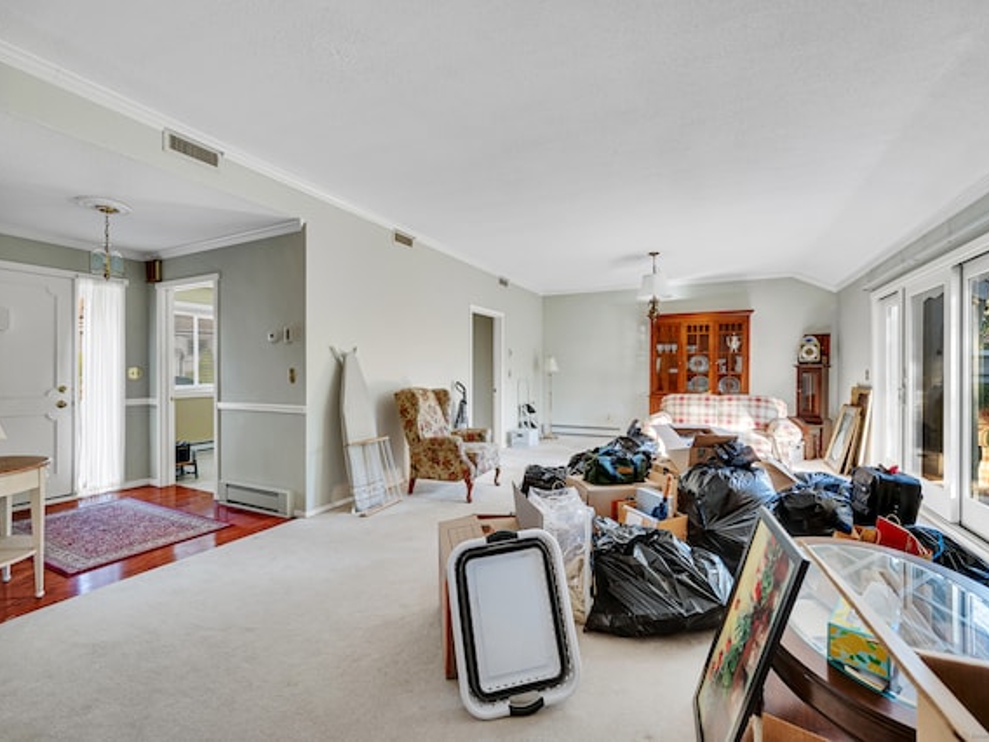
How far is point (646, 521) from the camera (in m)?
2.568
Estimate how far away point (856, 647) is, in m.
1.066
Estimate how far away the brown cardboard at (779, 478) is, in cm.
320.2
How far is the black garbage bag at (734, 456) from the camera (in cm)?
295.9
